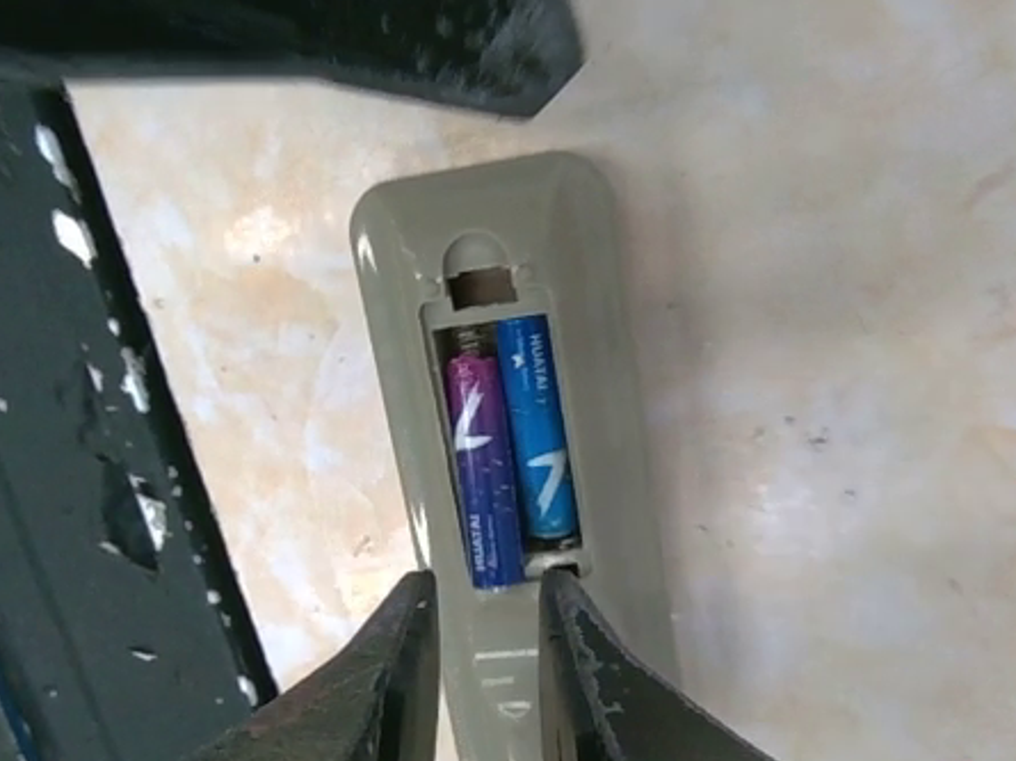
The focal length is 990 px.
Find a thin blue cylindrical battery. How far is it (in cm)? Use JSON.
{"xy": [526, 355], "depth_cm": 17.9}
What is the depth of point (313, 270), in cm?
20.1
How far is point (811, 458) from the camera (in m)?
0.20
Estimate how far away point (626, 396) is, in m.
0.18
